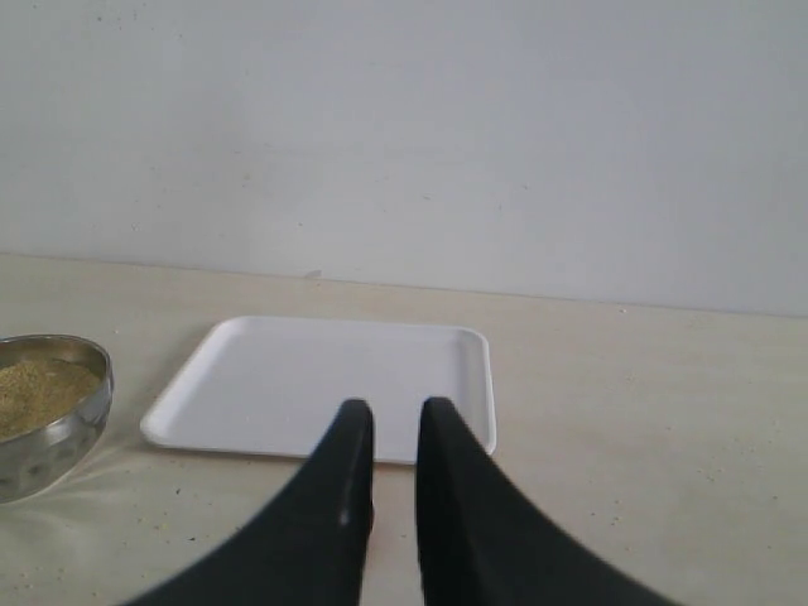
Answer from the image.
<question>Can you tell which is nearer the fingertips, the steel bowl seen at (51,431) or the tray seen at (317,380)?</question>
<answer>the steel bowl</answer>
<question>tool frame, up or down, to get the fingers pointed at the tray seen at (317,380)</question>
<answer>down</answer>
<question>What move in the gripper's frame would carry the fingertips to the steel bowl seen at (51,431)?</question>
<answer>left by 20.4 cm, down by 14.3 cm, forward by 21.8 cm</answer>
